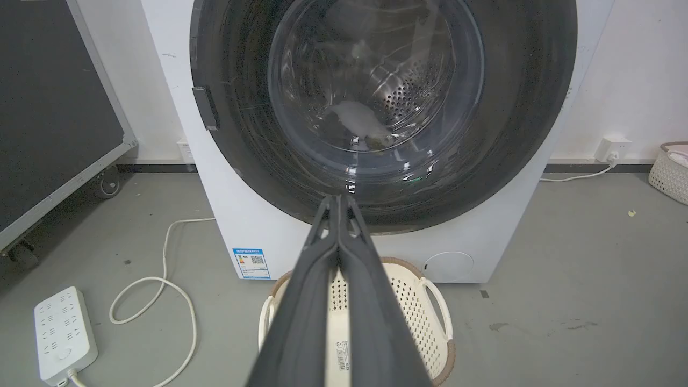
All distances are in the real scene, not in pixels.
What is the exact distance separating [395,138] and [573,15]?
269mm

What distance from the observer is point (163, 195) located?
1013mm

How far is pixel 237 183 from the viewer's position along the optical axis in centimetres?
47.8

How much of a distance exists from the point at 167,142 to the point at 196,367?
2.933 feet

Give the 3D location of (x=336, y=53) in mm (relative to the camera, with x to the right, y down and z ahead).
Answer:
(-10, -199, 385)

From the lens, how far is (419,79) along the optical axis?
0.403 m

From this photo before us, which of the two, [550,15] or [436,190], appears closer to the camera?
[550,15]

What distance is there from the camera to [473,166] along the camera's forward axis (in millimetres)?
392

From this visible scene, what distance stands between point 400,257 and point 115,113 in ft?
3.783

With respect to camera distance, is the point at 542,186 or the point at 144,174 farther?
the point at 144,174

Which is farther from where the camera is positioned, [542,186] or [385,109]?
[542,186]

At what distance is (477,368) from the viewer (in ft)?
1.654

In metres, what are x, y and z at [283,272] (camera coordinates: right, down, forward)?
(-0.142, 0.203, 0.624)

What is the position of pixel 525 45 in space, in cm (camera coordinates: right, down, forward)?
(21.9, -17.2, 30.5)

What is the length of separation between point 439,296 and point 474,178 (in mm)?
207

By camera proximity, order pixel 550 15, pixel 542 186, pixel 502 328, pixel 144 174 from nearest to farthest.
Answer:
1. pixel 550 15
2. pixel 502 328
3. pixel 542 186
4. pixel 144 174

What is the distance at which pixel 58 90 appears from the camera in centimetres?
75.1

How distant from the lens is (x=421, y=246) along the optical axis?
0.557 metres

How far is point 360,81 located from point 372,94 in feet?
0.091

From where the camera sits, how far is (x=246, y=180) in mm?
437

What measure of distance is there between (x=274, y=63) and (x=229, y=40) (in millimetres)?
66

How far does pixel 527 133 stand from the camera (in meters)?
0.351

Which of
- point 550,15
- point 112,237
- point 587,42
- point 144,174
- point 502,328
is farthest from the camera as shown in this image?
point 144,174
